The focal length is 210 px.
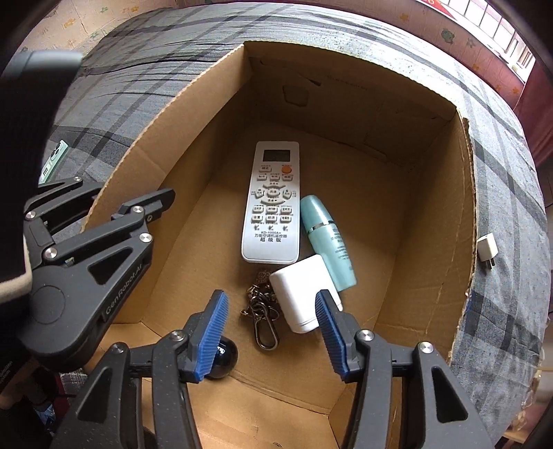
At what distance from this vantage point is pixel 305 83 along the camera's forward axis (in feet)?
0.565

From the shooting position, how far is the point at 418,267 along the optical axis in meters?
0.135

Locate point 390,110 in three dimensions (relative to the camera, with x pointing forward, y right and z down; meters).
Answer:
(0.154, 0.114, -0.125)

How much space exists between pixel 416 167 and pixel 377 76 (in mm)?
116

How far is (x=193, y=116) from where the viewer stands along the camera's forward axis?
5.49 inches

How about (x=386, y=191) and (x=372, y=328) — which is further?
(x=386, y=191)

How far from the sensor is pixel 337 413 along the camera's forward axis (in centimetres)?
13.4

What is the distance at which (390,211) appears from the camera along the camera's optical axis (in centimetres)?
19.8

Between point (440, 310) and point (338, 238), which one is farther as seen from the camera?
point (338, 238)

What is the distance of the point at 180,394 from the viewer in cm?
4.7

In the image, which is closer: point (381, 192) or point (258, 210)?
point (258, 210)

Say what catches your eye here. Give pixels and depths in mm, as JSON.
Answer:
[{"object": "remote", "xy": [272, 204], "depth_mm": 184}, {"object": "open cardboard box", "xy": [431, 193], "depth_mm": 146}]

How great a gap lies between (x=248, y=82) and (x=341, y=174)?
14.5 centimetres

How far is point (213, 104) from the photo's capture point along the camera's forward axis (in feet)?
0.497

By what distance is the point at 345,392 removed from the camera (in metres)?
0.149

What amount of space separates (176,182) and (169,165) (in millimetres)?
25

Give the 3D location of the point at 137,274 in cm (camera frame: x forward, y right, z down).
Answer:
(8.9, -6.7, 1.7)

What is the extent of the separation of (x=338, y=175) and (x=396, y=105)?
0.100m
